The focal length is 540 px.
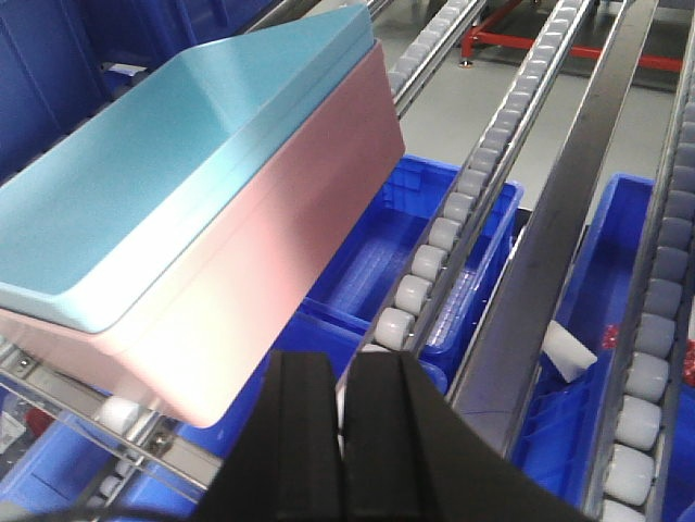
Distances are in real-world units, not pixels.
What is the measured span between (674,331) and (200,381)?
323 mm

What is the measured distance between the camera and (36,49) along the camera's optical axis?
0.568 meters

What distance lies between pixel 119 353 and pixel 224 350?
68mm

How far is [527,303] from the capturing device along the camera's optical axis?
1.249 ft

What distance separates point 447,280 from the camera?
17.52 inches

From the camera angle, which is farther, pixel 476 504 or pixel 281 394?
pixel 281 394

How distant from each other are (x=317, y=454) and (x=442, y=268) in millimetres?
383

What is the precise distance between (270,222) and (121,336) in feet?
0.377

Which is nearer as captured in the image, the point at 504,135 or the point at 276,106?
the point at 276,106

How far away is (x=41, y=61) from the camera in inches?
22.81

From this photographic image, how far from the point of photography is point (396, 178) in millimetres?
1186

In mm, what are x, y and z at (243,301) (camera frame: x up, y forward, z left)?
(-37, 336, 64)

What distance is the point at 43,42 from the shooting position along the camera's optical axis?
57.5 centimetres

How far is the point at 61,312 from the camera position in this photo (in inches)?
9.96

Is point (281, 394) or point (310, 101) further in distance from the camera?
point (310, 101)

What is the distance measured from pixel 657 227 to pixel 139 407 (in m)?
0.431

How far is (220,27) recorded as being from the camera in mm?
710

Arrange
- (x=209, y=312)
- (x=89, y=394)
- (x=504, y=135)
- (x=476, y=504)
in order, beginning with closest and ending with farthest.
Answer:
(x=476, y=504) < (x=209, y=312) < (x=89, y=394) < (x=504, y=135)

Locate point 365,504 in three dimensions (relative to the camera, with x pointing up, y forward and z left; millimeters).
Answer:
(-35, 72, -2)

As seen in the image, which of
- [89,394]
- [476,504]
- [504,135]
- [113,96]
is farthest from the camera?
[113,96]

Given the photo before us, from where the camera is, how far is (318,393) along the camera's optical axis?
9.5cm

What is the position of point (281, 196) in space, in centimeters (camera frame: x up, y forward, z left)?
(3.0, 34.7, 4.2)

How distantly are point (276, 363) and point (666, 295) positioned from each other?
0.389m
